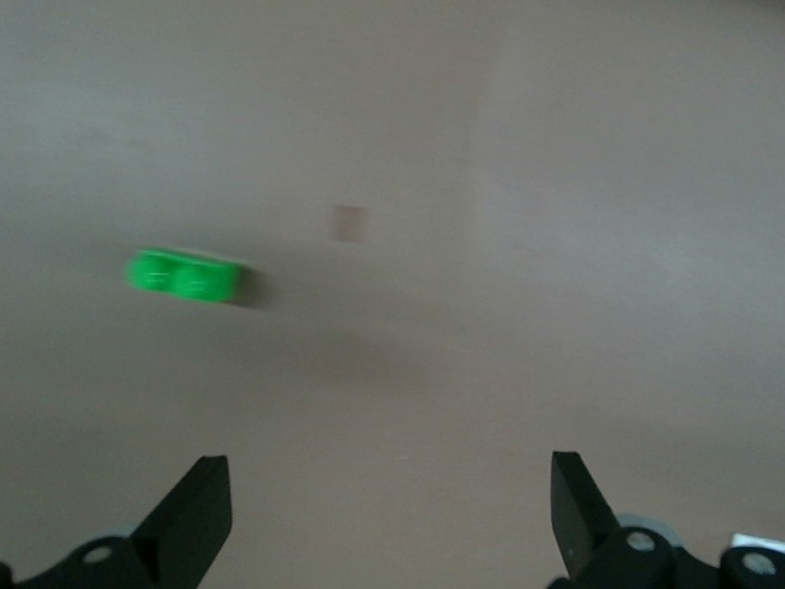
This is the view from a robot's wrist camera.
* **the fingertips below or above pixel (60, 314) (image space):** below
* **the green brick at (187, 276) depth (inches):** 16.1
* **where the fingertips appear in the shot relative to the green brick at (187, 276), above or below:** below
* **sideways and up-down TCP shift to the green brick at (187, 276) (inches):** left by 6.8 / up by 1.1
